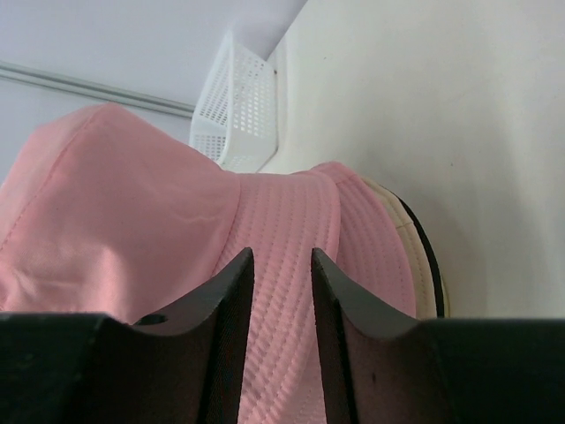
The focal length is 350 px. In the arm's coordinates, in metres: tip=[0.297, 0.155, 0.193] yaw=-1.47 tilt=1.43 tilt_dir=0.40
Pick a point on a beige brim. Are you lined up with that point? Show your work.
Beige brim: at (408, 240)
Spot straight below the gripper: (533, 279)
Error right in the picture ≈ -0.020 m
Error up in the picture ≈ 0.021 m
Picture right, in the arm's axes = (cos(yaw), sin(yaw)) = (cos(-1.47), sin(-1.47)) = (0.101, -0.995)
Picture up, in the arm's axes = (-sin(yaw), cos(yaw)) = (0.995, 0.101)
Move = error right · picture right + error up · picture up = -0.020 · (0.101, -0.995) + 0.021 · (0.995, 0.101) = (0.019, 0.022) m
New position = tip + move = (0.297, 0.155) + (0.019, 0.022) = (0.316, 0.177) m
Length of the move = √(0.019² + 0.022²) = 0.029 m
Lined up (within 0.02 m)? 0.029 ≥ 0.02, so no
